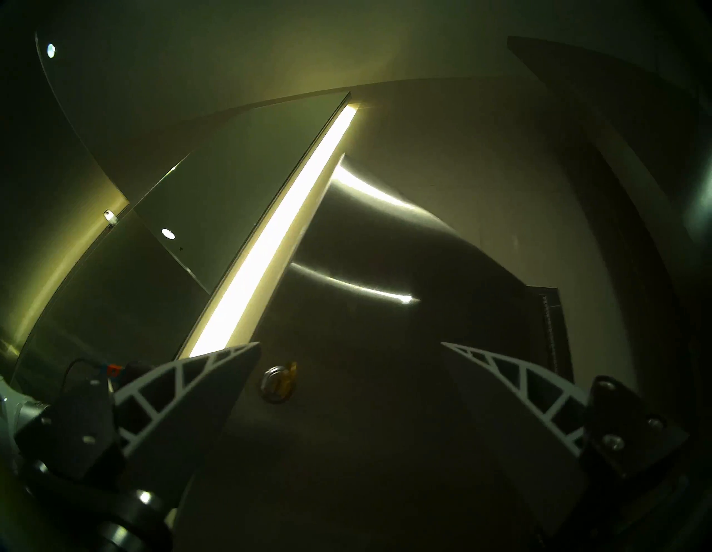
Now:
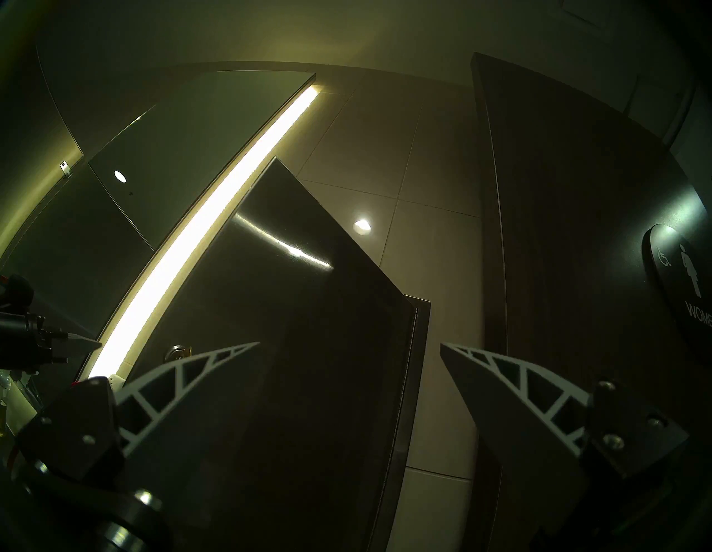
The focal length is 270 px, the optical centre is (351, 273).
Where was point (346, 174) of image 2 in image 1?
[411, 175]
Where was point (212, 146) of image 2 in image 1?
[262, 173]
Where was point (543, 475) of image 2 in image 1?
on the gripper
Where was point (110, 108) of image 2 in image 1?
[148, 161]
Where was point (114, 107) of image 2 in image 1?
[152, 160]
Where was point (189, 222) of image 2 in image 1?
[255, 247]
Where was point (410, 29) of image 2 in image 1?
[434, 32]
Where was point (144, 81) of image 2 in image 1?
[178, 134]
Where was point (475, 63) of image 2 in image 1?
[514, 44]
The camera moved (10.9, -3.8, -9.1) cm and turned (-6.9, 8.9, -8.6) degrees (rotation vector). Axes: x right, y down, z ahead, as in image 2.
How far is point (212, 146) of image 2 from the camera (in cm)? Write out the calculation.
Same point in image 1: (262, 173)
Lens distortion: too large to triangulate
Depth by eye ≈ 79.0 cm
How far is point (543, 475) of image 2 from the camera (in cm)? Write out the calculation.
Same point in image 1: it moves with the camera, so can't triangulate
Depth by eye ≈ 5.2 cm
